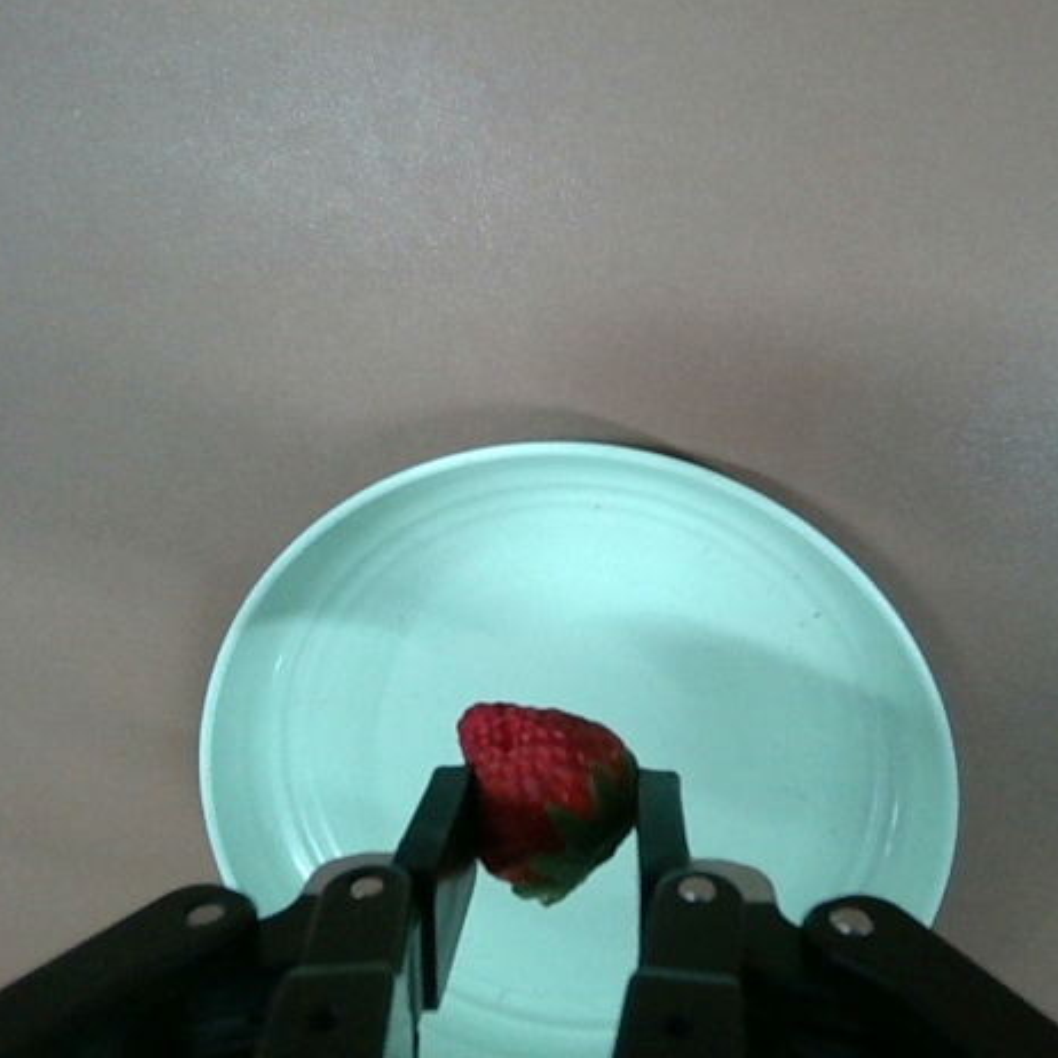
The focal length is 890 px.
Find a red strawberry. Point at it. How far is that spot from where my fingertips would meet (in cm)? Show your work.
Where the fingertips would meet: pixel (553, 854), depth ≈ 16.4 cm
Red strawberry: pixel (553, 772), depth ≈ 14.7 cm
Ahead = object depth − fingertip depth = 14.7 − 16.4 = -1.7 cm
Right of the fingertips ≈ 0.1 cm
Down from the fingertips ≈ -2.0 cm
Straight-line distance = √(ahead² + right² + down²) = √((-1.7)² + 0.1² + (-2.0)²) = 2.6 cm
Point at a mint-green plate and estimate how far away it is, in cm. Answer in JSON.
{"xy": [619, 587], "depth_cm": 23.8}
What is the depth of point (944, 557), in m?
0.235
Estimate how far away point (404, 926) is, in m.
0.109
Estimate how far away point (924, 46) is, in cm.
20.5
